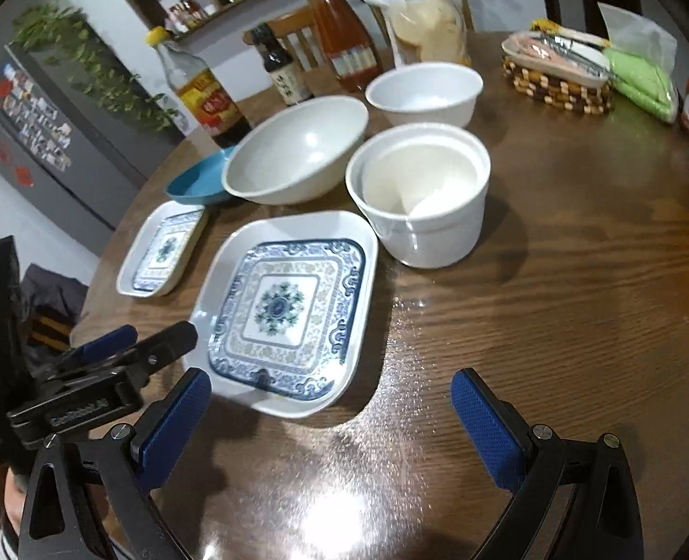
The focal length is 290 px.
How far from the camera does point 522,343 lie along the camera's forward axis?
140 mm

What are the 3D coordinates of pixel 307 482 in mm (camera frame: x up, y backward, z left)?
(-121, -141, 21)

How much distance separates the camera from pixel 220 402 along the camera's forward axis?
18.8cm

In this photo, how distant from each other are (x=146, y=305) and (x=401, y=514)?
1.088 feet

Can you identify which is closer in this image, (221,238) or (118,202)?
(221,238)

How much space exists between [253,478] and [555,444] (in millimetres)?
175

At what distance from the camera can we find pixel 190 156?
0.48 m

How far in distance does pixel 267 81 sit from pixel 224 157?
115.2 cm

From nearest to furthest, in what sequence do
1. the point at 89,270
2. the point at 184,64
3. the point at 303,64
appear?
the point at 184,64, the point at 303,64, the point at 89,270

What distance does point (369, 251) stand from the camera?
201 mm

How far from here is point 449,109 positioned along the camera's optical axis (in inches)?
7.69

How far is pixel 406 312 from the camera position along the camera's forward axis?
176 millimetres

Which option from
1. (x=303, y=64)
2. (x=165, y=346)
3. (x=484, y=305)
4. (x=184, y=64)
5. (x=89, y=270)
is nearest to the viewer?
(x=165, y=346)

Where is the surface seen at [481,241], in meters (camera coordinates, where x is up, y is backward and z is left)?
(0.026, -0.181, -0.093)

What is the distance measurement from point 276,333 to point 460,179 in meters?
0.16

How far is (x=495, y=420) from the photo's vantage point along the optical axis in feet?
0.24

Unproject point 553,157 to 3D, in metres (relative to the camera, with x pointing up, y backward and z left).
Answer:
(0.109, -0.190, -0.187)

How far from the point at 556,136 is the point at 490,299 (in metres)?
0.20

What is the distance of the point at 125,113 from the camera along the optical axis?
2.772 ft

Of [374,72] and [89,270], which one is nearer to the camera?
[374,72]

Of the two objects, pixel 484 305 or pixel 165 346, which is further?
pixel 484 305

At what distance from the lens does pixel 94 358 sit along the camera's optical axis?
0.517ft

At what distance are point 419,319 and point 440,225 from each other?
0.205ft
